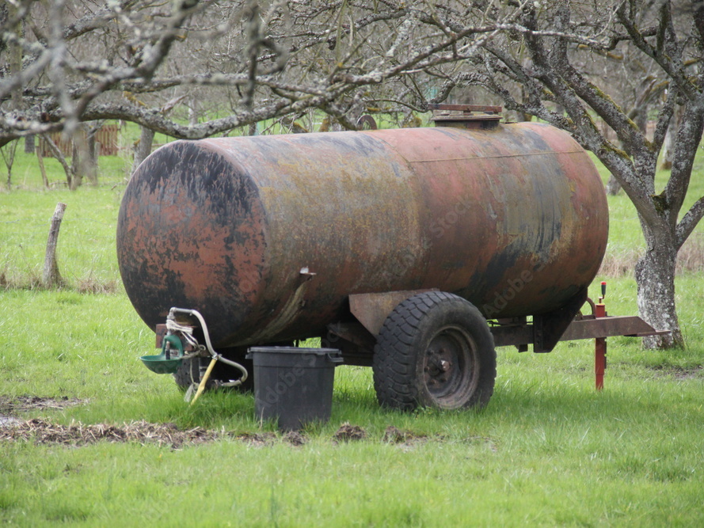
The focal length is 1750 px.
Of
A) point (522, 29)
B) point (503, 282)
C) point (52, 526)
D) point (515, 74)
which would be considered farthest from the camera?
point (515, 74)

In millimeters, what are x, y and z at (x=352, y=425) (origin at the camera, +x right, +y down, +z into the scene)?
(5, 1086, 11782)

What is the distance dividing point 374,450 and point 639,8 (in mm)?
11422

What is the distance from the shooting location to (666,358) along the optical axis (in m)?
19.2

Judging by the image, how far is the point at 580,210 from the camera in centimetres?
1487

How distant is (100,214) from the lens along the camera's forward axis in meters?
40.1

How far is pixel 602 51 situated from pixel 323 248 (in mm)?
7808

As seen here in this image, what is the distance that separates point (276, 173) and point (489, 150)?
2819mm

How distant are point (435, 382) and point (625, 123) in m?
6.60

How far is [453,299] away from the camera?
512 inches

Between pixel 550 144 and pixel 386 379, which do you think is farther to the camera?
pixel 550 144

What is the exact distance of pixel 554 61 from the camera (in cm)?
1850

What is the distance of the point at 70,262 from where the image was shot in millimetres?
27546

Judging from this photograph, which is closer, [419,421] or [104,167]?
[419,421]

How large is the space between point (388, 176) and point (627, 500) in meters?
4.18

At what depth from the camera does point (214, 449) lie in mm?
10963

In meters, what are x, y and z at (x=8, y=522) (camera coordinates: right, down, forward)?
(-1.71, 1.28, 8.70)

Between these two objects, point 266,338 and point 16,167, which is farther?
point 16,167

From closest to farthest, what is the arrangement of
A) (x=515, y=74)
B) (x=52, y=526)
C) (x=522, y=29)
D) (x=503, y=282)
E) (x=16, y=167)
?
(x=52, y=526)
(x=522, y=29)
(x=503, y=282)
(x=515, y=74)
(x=16, y=167)

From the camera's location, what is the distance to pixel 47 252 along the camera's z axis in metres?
24.3

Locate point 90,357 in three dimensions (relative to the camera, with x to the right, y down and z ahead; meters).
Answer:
(-2.65, 0.95, 17.76)

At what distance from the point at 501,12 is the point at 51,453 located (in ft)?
25.4

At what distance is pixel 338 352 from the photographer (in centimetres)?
1196
